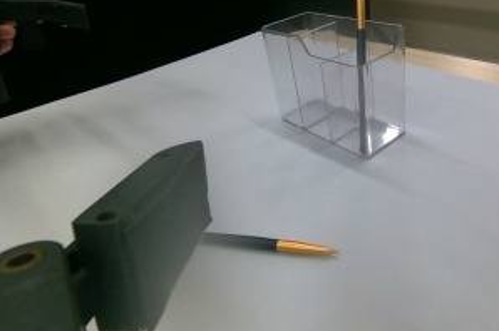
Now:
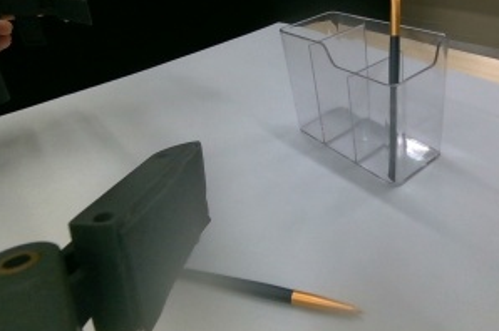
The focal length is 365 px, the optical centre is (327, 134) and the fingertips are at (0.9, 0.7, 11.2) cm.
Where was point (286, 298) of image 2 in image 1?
[272, 247]
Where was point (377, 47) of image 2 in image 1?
[348, 41]
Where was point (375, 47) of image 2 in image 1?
[346, 41]
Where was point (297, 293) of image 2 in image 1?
[281, 241]
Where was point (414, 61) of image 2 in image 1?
[379, 50]
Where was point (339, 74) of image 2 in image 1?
[313, 62]
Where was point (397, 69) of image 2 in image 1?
[364, 53]
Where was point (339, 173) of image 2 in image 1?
[317, 151]
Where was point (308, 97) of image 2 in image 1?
[289, 91]
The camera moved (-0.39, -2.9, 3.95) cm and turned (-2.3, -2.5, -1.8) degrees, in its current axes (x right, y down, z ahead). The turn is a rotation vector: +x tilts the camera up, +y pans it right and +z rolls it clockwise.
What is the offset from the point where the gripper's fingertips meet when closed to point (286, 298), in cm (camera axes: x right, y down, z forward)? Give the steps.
Same point in image 1: (272, 247)
Lens distortion: small
With the camera's turn undone = (272, 247) rotated by (2.3, 2.5, 1.8) degrees = (285, 229)
Disparity in y = 229 − 298 = -69 px
Pixels from centre = 229 − 134 = 95 px
Depth = (focal length × move down − pixels from centre × move ahead) / disparity = (365 × (-2.9) − 95 × 3.95) / (-69) = (-1058.5 − 375.25) / (-69) = -1433.75 / (-69) = 20.8 cm
Right of the camera = (x − centre x) × depth / focal length = (286 − 327) × 20.8 / 365 = -2.3 cm
Down from the camera = (y − centre y) × depth / focal length = (298 − 134) × 20.8 / 365 = 9.3 cm
From the fingertips = (right, down, depth) − fingertips = (-2.3, 9.3, 20.8) − (0.9, 0.7, 11.2) = (-3.2, 8.6, 9.6) cm
Would the fingertips close on that exact spot? no
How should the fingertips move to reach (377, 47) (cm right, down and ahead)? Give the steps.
Same point in image 1: (348, 41)
Lens distortion: small
With the camera's turn undone = (348, 41) rotated by (2.3, 2.5, 1.8) degrees = (368, 26)
Disparity in y = 26 − 47 = -21 px
Pixels from centre = 26 − 134 = -108 px
Depth = (focal length × move down − pixels from centre × move ahead) / disparity = (365 × (-2.9) − (-108) × 3.95) / (-21) = (-1058.5 − (-426.6)) / (-21) = -631.9 / (-21) = 30.1 cm
Right of the camera = (x − centre x) × depth / focal length = (377 − 327) × 30.1 / 365 = 4.1 cm
Down from the camera = (y − centre y) × depth / focal length = (47 − 134) × 30.1 / 365 = -7.2 cm
From the fingertips = (right, down, depth) − fingertips = (4.1, -7.2, 30.1) − (0.9, 0.7, 11.2) = (3.2, -7.9, 18.9) cm
Would the fingertips close on that exact spot? no
